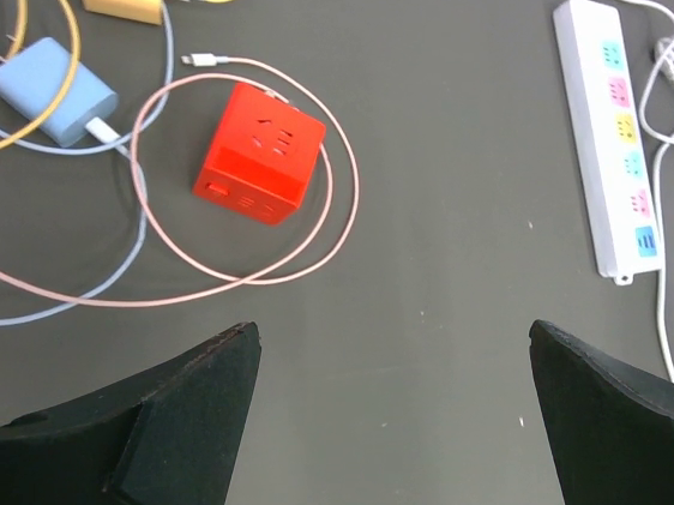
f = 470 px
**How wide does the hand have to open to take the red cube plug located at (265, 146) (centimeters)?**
5.9

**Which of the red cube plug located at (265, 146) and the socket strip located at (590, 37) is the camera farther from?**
socket strip

